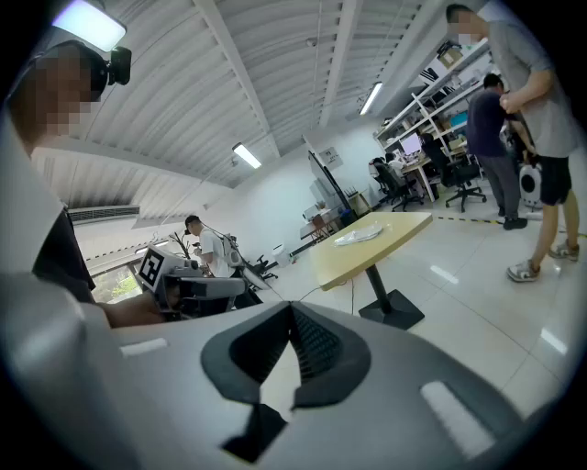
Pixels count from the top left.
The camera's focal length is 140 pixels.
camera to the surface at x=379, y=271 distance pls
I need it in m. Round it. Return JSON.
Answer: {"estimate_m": 1.5}
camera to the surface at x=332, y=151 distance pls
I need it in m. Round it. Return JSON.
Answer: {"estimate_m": 3.6}
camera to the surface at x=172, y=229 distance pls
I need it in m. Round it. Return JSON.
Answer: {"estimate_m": 4.0}
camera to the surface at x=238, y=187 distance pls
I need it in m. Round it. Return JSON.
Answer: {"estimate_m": 4.1}
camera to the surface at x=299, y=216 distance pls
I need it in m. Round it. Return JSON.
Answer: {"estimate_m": 4.1}
